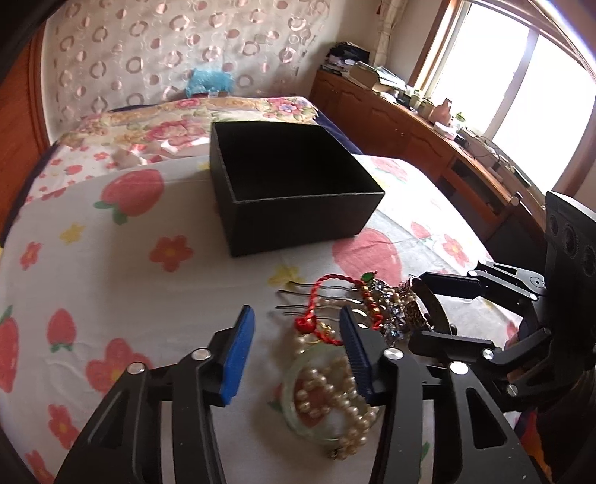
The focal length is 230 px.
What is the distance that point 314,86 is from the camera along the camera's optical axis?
1770 mm

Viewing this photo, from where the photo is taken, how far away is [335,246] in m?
0.207

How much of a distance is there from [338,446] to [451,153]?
1.389m

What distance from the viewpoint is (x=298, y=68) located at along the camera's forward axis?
1.565 m

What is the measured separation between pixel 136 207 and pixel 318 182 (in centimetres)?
19.2

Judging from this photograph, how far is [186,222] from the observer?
0.180m

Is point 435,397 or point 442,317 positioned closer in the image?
point 435,397

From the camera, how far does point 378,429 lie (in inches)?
4.59

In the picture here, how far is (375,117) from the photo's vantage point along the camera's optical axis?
1.352 metres

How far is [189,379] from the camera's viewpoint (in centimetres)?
6.0

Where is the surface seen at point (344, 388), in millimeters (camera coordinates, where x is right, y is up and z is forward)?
(30, -86, 125)

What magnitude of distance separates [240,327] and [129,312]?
9.4cm

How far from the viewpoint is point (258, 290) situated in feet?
0.531

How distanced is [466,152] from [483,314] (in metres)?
1.371

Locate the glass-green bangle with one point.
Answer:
[295,419]

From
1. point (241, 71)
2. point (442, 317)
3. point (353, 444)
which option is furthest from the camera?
point (241, 71)

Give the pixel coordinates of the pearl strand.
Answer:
(335, 402)

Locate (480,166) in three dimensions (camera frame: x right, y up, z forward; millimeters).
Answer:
(1063, 505, 944)

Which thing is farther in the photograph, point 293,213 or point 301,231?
point 301,231
